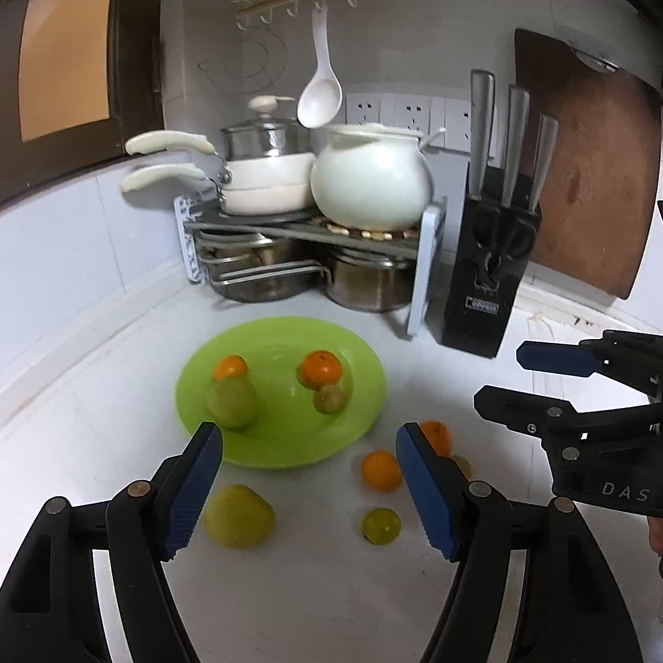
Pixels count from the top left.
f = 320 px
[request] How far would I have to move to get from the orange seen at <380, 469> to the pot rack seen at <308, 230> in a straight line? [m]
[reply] It comes to 0.296 m.
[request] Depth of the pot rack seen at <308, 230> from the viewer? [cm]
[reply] Around 38.4 cm.
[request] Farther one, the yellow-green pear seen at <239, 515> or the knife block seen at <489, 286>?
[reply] The knife block, it's more distant.
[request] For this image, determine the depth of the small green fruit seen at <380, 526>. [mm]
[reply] I'd estimate 195 mm.
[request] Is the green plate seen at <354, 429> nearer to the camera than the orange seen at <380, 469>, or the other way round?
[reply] The orange is closer.
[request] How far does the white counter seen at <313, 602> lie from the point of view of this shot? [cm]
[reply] Depth: 16.8 cm.
